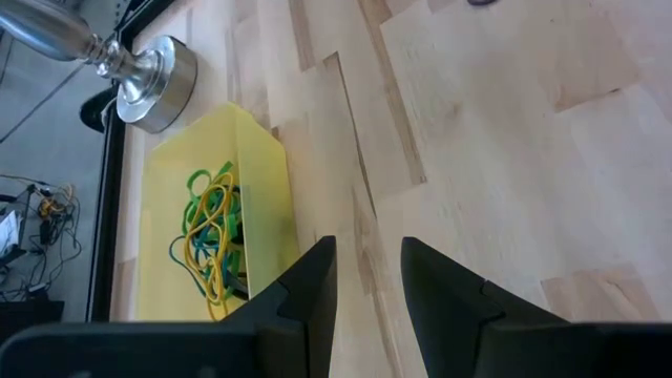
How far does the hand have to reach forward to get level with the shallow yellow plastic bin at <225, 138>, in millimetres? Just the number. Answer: 212
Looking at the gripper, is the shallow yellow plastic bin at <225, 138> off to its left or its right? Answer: left
